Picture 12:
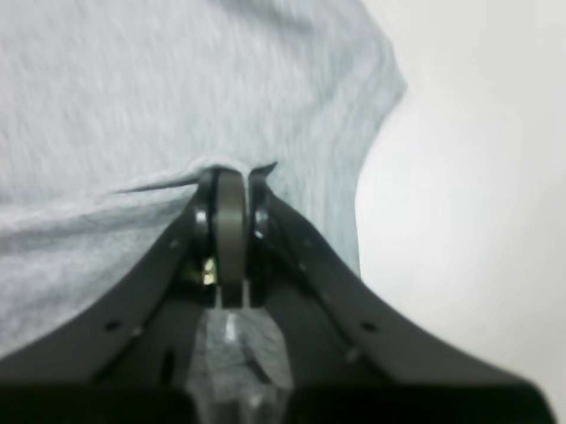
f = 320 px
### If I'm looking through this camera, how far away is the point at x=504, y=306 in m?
about 0.19 meters

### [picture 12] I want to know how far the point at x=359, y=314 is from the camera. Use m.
about 0.06 meters

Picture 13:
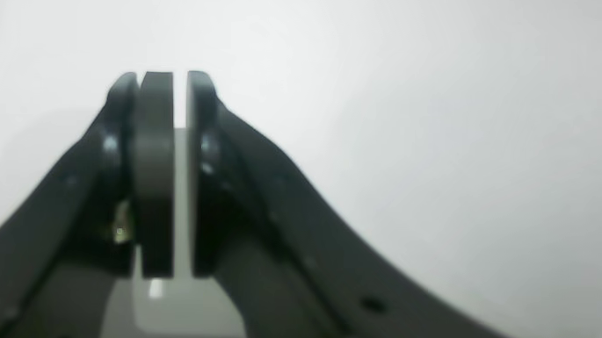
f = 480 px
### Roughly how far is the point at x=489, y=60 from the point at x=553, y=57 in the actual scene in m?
about 0.02 meters

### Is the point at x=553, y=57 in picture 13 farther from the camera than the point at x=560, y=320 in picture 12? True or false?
false

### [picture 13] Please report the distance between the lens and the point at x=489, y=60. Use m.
about 0.16 meters

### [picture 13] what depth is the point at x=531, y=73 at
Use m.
about 0.17 meters

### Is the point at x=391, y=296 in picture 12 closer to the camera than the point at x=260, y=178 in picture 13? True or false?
false

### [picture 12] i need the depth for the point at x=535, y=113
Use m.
about 0.21 meters

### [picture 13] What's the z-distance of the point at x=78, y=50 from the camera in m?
about 0.15 meters

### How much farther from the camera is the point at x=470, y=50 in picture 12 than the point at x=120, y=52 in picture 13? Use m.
0.07 meters

